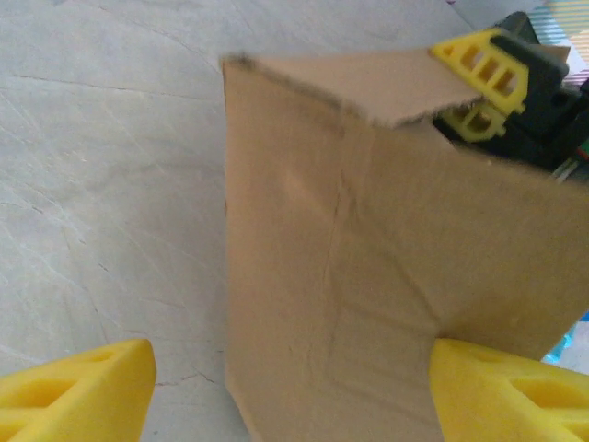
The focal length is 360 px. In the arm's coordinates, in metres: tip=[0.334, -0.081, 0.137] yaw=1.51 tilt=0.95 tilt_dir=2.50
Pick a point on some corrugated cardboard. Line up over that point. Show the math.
Corrugated cardboard: pixel (379, 239)
Where the gripper would land: (149, 346)
Gap right in the picture ≈ 0.009 m
Gap up in the picture ≈ 0.029 m
Picture right, in the arm's axes = (cos(yaw), sin(yaw)) = (cos(1.51), sin(1.51)) = (0.061, 0.998)
Picture up, in the arm's axes = (-sin(yaw), cos(yaw)) = (-0.998, 0.061)
Move = gap right × picture right + gap up × picture up = 0.009 × (0.061, 0.998) + 0.029 × (-0.998, 0.061) = (-0.028, 0.011) m
Goal = tip + move = (0.334, -0.081) + (-0.028, 0.011) = (0.306, -0.070) m
Length of the move = √((-0.028)² + 0.011²) = 0.030 m
Lined up already (within 0.02 m)? 0.030 ≥ 0.02, so no
